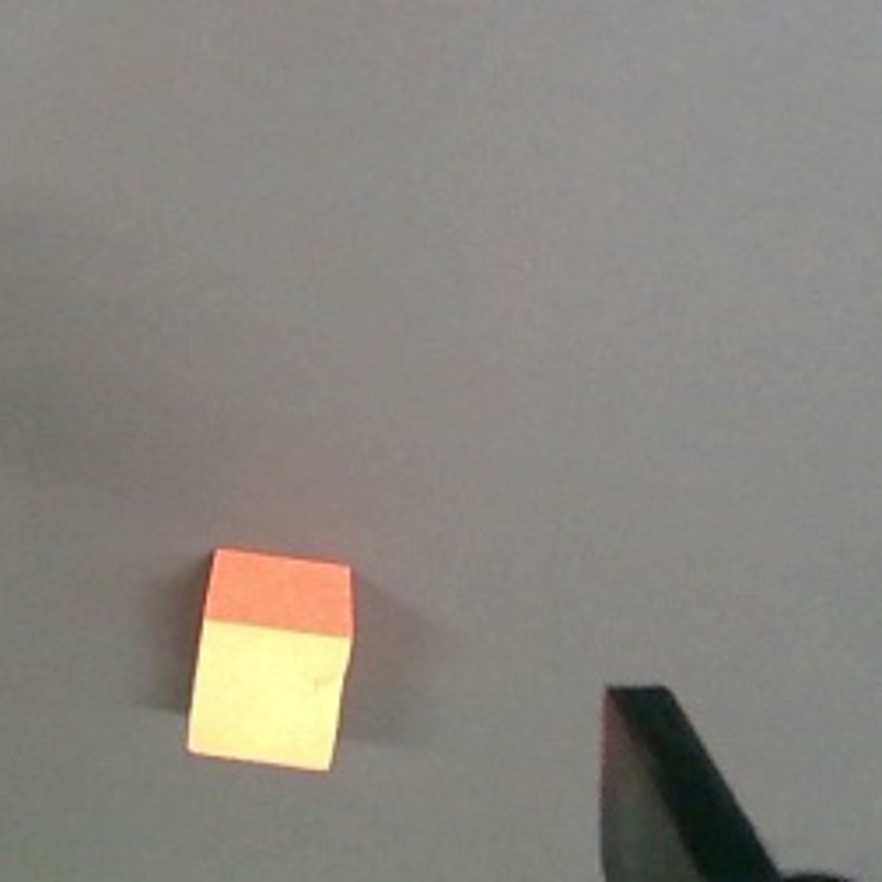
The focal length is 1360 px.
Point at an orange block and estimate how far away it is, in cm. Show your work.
Pixel: (278, 610)
Endpoints: (258, 762), (287, 558)
Size in the image = sqrt((287 - 258)^2 + (762 - 558)^2) = 206 px
Physical size ≈ 8.4 cm
Depth = focal length * physical size / size in the image = 1360 * 8.4 / 206 = 55.5 cm
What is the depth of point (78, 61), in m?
0.542
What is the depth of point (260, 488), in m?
0.587
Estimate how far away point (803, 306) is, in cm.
55.6
